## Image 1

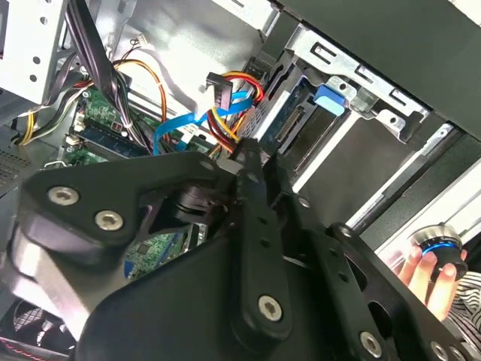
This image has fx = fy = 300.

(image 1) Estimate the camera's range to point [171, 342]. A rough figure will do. 2 inches.
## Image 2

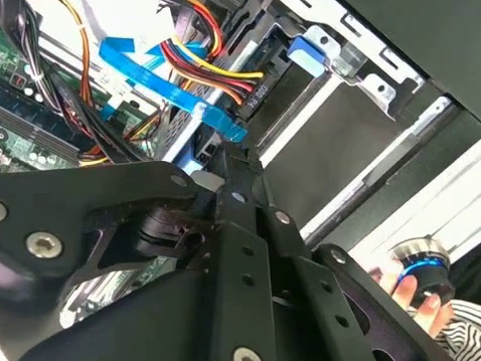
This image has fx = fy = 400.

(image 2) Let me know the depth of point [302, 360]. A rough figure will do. 3 inches.
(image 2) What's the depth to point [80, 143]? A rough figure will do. 12 inches.
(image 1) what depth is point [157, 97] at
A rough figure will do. 12 inches.
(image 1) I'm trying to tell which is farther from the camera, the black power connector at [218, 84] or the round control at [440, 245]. The round control.
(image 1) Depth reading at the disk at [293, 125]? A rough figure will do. 7 inches.
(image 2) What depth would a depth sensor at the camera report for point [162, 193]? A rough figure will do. 4 inches.
